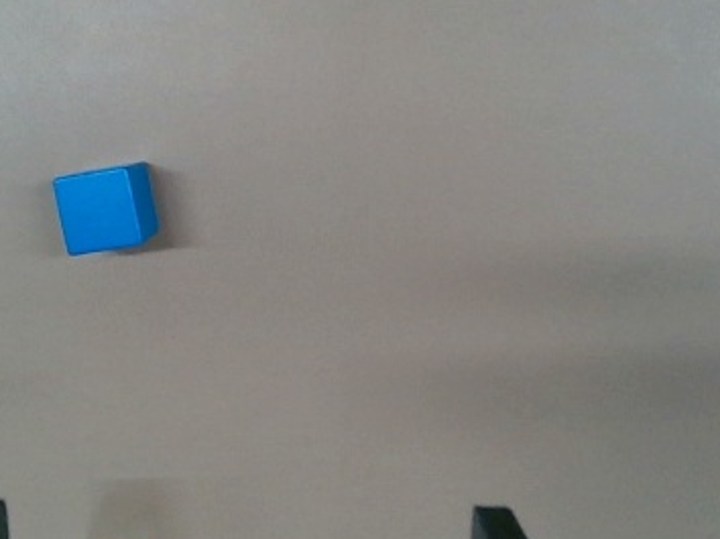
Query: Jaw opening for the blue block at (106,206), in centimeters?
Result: 6 centimeters or so.
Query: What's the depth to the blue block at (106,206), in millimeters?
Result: Estimated at 492 millimeters.
